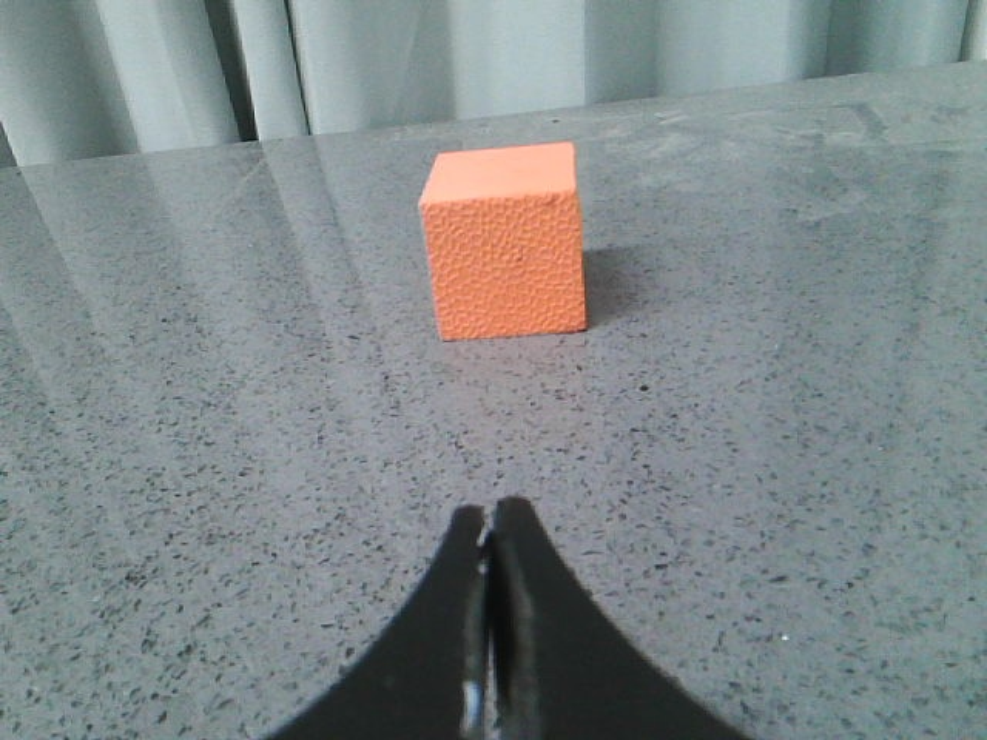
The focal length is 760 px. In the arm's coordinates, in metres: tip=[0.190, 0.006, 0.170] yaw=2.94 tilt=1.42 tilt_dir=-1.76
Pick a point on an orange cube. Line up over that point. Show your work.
Orange cube: pixel (501, 219)
Where the gripper would land: below the image
Offset right in the image ≈ -0.001 m
Offset up in the image ≈ 0.183 m
Image right, in the arm's axes = (cos(yaw), sin(yaw)) = (cos(2.94), sin(2.94)) = (-0.980, 0.200)
Image up, in the arm's axes = (-sin(yaw), cos(yaw)) = (-0.200, -0.980)
Move = offset right × image right + offset up × image up = -0.001 × (-0.980, 0.200) + 0.183 × (-0.200, -0.980) = (-0.036, -0.180) m
Target = tip + move = (0.190, 0.006) + (-0.036, -0.180) = (0.154, -0.174) m
Distance to move = √((-0.036)² + (-0.180)²) = 0.184 m
Lined up already (within 0.02 m)? 0.184 ≥ 0.02, so no
